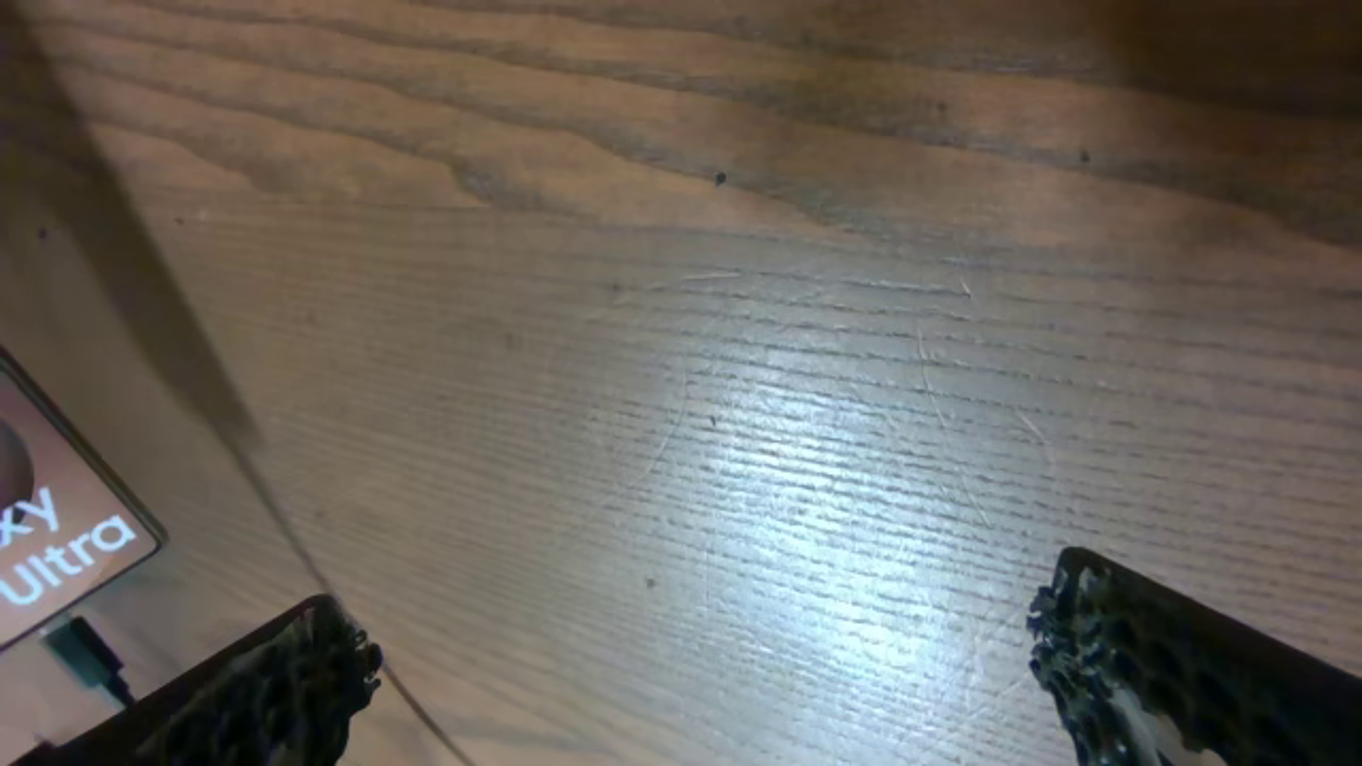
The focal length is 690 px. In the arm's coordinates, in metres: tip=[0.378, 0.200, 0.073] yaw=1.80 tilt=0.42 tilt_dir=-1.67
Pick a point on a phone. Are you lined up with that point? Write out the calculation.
Phone: at (81, 533)
Going straight down, the gripper lands at: (809, 433)
Offset right in the picture: about -0.222 m
Offset up in the picture: about -0.052 m
Picture right, in the arm's axes = (cos(yaw), sin(yaw)) = (cos(1.80), sin(1.80)) = (-0.227, 0.974)
Picture up, in the arm's axes = (-sin(yaw), cos(yaw)) = (-0.974, -0.227)
Move = offset right * picture right + offset up * picture up = -0.222 * (-0.227, 0.974) + (-0.052) * (-0.974, -0.227) = (0.101, -0.204) m
Target = tip + move = (0.378, 0.200) + (0.101, -0.204) = (0.479, -0.004) m
Distance to move = sqrt(0.101^2 + (-0.204)^2) = 0.228 m
Lined up (within 0.02 m)? 0.228 >= 0.02, so no
